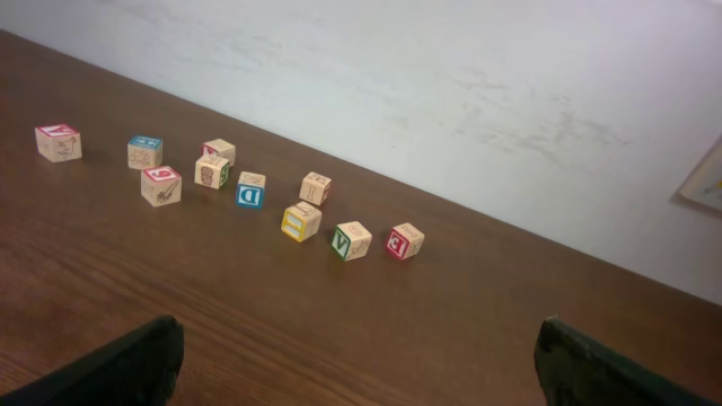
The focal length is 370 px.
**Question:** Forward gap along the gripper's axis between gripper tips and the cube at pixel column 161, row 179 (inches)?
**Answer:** 11.1 in

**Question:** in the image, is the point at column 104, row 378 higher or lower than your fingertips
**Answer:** Lower

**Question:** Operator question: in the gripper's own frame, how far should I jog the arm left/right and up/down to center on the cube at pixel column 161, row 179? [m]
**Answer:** Left by 0.207 m, then down by 0.066 m

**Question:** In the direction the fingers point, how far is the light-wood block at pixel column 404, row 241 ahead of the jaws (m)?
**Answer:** 0.296 m

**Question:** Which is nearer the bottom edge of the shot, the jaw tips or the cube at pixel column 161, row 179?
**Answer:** The jaw tips

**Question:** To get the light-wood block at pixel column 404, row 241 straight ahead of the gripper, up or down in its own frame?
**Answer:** Down

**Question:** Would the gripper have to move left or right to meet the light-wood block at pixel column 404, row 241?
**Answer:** Right

